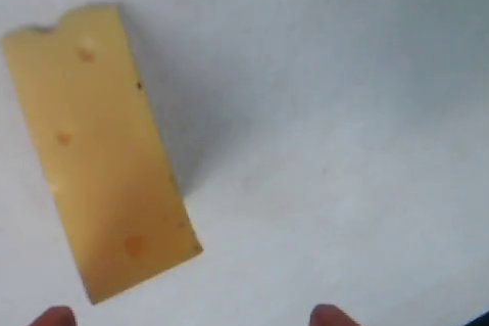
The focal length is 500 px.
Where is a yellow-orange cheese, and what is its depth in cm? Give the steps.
Position in the image: (98, 151)
Endpoints: (57, 23), (147, 279)
Size in pixels = sqrt((147 - 57)^2 + (279 - 23)^2) = 271 px
Real size: about 6.9 cm
Distance from the camera = focal length * real size / size in pixels = 500 * 6.9 / 271 = 12.7 cm
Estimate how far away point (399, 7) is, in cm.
15.9
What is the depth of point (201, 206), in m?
0.179
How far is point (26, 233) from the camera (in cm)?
16.7
